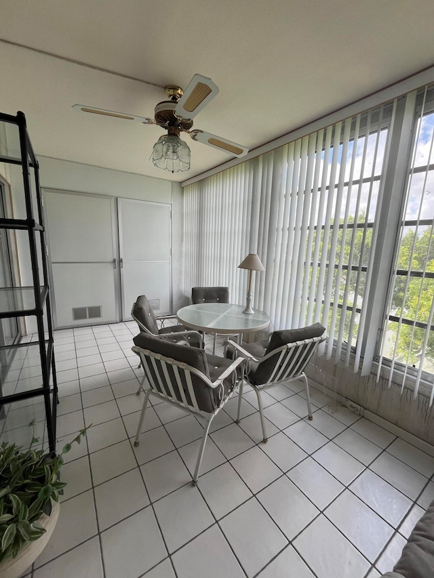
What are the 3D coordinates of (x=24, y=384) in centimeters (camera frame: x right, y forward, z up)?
(-120, 146, -60)

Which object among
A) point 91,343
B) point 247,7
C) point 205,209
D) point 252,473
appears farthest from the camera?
point 205,209

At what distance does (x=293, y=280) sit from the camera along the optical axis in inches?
98.2

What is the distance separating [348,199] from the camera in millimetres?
1979

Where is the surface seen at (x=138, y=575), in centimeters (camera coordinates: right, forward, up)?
(-34, 103, -126)

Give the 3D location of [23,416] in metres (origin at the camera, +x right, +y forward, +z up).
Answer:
(-1.27, 1.53, -0.83)

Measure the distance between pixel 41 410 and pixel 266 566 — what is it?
1.57 metres

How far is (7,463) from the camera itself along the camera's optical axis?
1.00 meters

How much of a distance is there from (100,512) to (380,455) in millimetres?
1862

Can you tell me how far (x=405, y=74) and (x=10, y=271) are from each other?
3790mm

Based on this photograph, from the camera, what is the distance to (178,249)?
4.63m

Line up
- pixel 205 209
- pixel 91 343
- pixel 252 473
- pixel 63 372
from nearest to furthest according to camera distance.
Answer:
pixel 252 473
pixel 63 372
pixel 91 343
pixel 205 209

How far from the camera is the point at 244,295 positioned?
3.24 m

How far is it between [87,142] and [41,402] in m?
2.78

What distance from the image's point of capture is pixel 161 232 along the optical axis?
14.3ft

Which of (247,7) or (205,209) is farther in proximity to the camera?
(205,209)

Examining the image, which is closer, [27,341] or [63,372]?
[27,341]

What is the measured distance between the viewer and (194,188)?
412cm

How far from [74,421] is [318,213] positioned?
2.78 m

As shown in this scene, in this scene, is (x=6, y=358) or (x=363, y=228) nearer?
(x=6, y=358)

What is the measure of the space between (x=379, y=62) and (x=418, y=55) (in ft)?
0.66

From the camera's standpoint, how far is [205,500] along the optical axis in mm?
1341

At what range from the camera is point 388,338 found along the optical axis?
186cm
